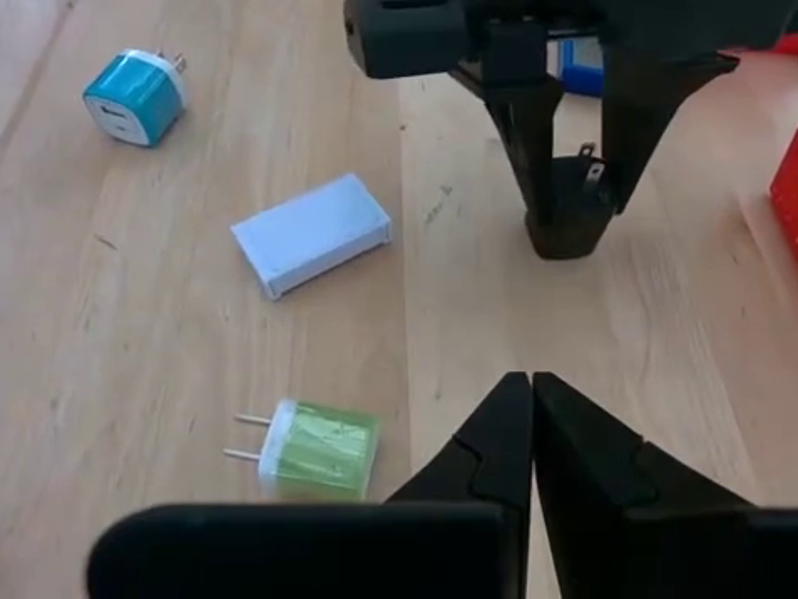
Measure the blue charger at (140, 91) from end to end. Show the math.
Physical span ≈ 4.7 cm
Edge pixels: (106, 133), (168, 59)
Apparent span = sqrt((168 - 106)^2 + (133 - 59)^2) = 97 px
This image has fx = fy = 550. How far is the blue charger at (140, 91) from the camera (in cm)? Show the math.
Distance = focal length * physical span / apparent span = 550 * 4.7 / 97 = 26.6 cm
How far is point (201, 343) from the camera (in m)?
0.221
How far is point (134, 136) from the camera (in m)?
0.262
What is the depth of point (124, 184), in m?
0.256
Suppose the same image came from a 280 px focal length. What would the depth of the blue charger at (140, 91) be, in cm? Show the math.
Distance = focal length * physical span / apparent span = 280 * 4.7 / 97 = 13.6 cm
